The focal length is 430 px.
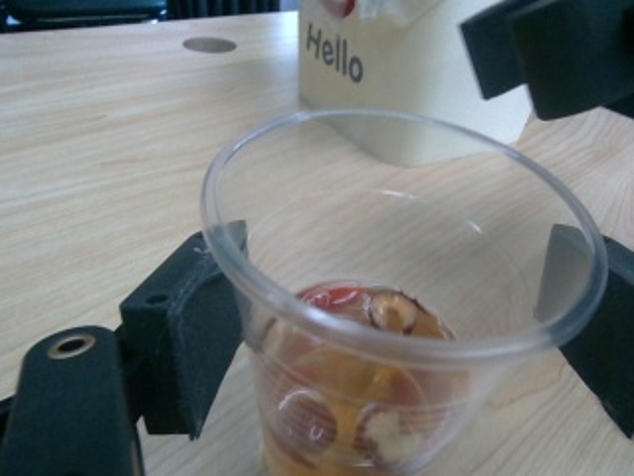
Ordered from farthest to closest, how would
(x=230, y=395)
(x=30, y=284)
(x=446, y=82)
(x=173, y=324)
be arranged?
1. (x=446, y=82)
2. (x=30, y=284)
3. (x=230, y=395)
4. (x=173, y=324)

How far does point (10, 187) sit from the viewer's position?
22.8cm

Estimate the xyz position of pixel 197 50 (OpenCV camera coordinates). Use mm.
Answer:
(-110, -174, 409)

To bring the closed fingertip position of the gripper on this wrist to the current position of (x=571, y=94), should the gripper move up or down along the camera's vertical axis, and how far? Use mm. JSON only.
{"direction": "up", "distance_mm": 37}

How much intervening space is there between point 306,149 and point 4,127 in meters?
0.25

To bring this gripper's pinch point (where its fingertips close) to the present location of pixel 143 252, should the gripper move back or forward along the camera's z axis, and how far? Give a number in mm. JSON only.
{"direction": "forward", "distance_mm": 85}

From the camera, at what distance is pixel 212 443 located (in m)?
0.14

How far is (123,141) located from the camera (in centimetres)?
27.0

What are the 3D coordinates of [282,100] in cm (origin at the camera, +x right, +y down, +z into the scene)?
(-2.6, -10.7, 33.7)

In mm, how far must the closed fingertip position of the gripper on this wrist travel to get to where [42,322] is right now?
134

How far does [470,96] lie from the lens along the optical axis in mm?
257

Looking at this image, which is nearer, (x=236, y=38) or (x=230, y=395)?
(x=230, y=395)

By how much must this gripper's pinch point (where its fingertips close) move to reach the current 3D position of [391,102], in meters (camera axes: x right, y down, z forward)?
(0.024, -0.087, 0.138)

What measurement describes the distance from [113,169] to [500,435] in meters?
0.23

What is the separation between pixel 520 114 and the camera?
298mm

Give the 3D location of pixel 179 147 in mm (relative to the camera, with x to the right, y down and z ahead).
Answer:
(-83, -55, 270)

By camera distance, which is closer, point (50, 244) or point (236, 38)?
point (50, 244)

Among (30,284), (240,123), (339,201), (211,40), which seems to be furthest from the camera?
(211,40)

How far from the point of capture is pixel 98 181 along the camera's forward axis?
23.7cm

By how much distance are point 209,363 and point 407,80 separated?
0.669 feet

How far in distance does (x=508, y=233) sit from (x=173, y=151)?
0.22 meters

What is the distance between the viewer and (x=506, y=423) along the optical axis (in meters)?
0.14

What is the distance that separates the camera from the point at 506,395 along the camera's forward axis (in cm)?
15.1

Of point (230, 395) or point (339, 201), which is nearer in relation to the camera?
point (339, 201)

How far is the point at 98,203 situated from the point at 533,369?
21.3cm

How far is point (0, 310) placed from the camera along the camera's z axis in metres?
0.17

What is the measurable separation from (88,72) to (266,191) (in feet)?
1.05
